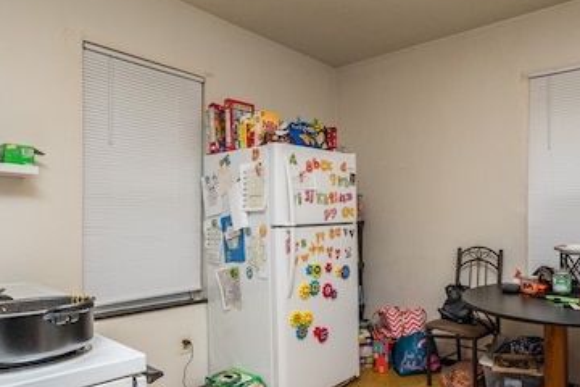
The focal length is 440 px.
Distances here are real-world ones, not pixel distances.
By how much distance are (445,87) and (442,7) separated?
2.24 ft

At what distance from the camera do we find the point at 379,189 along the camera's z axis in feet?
13.1

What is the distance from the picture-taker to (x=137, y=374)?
120cm

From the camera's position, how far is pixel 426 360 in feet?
10.3

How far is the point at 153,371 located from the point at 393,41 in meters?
3.24

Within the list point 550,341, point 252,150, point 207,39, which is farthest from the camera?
point 207,39

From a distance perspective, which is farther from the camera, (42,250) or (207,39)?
(207,39)

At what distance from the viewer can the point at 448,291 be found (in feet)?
10.6

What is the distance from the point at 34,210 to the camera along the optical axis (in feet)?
8.69

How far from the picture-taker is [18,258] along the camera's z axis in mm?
2587

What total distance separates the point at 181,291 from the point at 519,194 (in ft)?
8.28

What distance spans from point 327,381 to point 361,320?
1084 mm

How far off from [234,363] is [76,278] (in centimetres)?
108

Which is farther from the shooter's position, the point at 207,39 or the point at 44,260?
the point at 207,39

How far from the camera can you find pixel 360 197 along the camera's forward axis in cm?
414

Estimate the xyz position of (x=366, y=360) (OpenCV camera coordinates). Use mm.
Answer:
(633, 1353, 3456)

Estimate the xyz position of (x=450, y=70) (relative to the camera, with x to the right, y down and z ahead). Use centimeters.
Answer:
(133, -101, 350)

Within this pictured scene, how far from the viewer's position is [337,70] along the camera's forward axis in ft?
14.5

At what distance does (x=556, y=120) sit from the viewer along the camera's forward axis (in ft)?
9.37

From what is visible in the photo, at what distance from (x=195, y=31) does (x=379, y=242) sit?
2243mm

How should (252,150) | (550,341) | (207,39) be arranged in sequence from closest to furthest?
1. (550,341)
2. (252,150)
3. (207,39)

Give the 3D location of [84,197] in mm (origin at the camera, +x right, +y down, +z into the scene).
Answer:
(-1146, 34, 2838)

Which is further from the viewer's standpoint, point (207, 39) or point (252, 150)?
point (207, 39)
